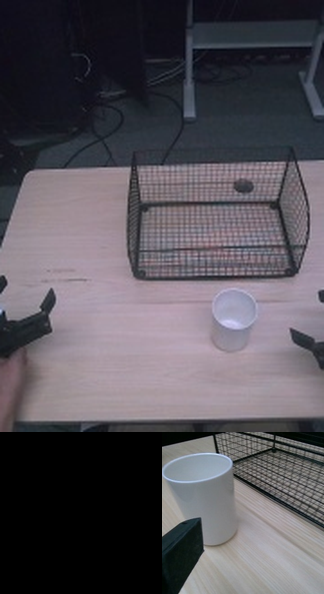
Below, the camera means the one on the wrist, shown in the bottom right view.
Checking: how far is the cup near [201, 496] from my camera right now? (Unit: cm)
14

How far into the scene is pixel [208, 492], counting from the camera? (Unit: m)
0.14

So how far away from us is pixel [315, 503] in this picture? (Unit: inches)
10

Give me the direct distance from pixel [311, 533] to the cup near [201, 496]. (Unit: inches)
6

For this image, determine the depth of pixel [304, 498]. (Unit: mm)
267

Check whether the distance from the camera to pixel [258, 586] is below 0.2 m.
Yes.

